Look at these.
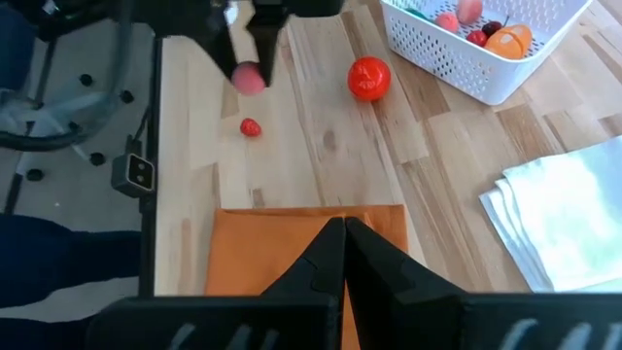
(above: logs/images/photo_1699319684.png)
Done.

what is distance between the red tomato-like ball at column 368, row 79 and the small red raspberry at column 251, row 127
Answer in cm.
16.6 centimeters
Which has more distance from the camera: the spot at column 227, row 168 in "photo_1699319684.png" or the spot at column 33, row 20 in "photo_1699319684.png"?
The spot at column 33, row 20 in "photo_1699319684.png"
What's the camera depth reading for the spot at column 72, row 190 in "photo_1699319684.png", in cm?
162.6 centimeters
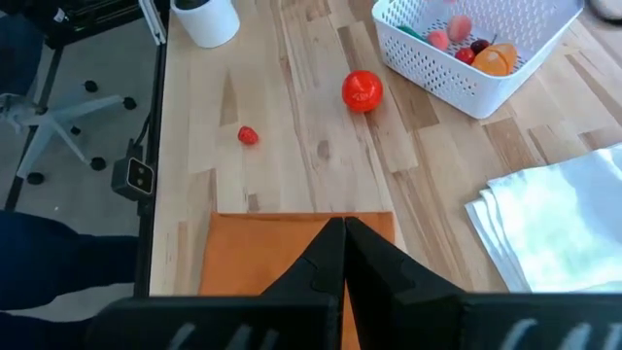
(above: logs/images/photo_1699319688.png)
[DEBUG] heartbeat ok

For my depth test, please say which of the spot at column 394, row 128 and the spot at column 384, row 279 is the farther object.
The spot at column 394, row 128
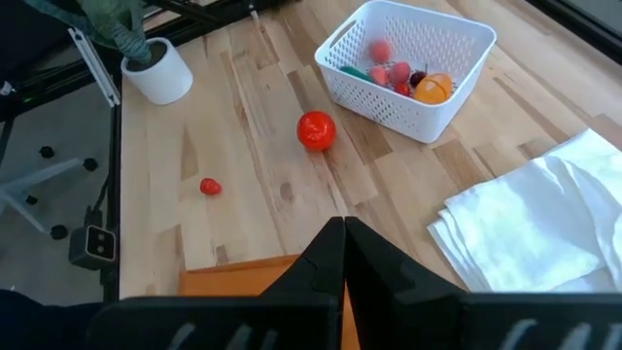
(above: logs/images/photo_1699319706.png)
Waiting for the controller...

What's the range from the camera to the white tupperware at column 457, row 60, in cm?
43.9 centimeters
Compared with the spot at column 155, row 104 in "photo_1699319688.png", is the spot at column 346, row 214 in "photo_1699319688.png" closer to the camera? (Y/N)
Y
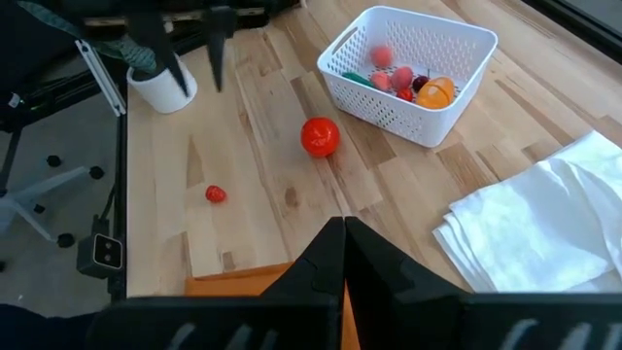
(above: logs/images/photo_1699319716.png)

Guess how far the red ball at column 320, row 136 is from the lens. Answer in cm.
42.6 centimeters
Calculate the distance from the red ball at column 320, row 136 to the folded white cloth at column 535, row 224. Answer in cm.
26.7 centimeters
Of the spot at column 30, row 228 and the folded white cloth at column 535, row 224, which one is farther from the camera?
The spot at column 30, row 228
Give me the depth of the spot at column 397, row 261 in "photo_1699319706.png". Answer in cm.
7.1 centimeters
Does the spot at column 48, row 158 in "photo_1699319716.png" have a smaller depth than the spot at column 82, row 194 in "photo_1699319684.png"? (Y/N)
N
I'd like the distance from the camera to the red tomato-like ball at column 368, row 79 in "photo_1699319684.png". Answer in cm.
38.7 centimeters
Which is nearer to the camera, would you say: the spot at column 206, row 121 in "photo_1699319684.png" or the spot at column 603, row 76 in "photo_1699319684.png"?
The spot at column 603, row 76 in "photo_1699319684.png"
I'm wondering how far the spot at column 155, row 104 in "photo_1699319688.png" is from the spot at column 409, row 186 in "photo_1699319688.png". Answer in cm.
43.8 centimeters
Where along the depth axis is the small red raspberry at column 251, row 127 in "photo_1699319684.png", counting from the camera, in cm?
42.4 centimeters
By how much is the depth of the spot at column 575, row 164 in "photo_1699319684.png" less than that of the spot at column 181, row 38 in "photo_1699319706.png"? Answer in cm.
34.8 centimeters
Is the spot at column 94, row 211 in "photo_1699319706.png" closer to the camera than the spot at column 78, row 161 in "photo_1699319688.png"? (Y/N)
Y
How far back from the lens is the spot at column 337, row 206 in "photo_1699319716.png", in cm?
40.9 centimeters
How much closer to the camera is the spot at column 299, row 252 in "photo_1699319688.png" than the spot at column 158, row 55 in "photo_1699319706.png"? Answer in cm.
18.2 centimeters
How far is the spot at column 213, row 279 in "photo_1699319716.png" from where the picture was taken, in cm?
39.4 centimeters
